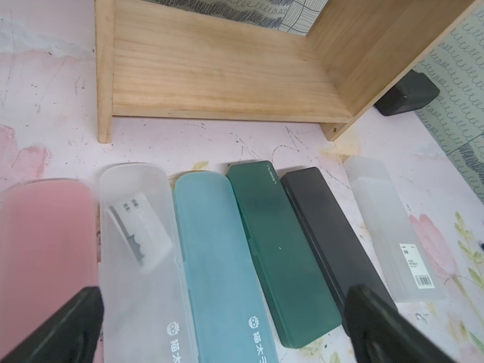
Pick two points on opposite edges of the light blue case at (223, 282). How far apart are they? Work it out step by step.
True size ≈ 7.4 cm
Edge pixels: (188, 288), (256, 278)
Size in pixels = √((256 − 188)² + (288 − 278)²) = 69 px
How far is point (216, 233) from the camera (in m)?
0.294
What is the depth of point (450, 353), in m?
0.336
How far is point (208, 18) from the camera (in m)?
0.432
